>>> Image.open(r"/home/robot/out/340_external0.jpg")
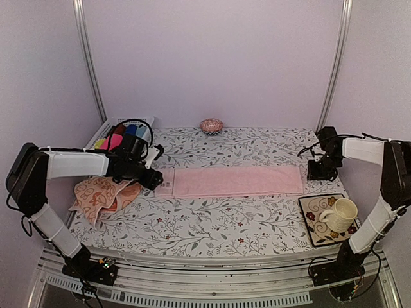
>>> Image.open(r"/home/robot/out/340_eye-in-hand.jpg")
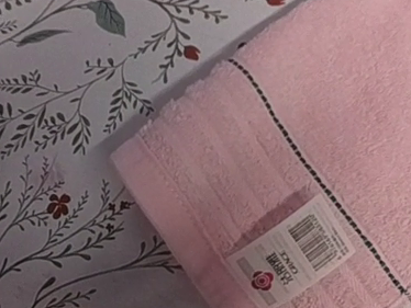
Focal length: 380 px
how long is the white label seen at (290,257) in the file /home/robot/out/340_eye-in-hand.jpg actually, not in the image ~2.1 inches
